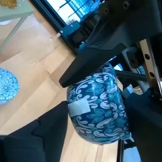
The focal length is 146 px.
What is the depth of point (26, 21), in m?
0.439
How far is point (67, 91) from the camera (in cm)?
11.1
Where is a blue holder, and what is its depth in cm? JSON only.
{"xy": [96, 110], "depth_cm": 9.6}
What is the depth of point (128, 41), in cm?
10.4
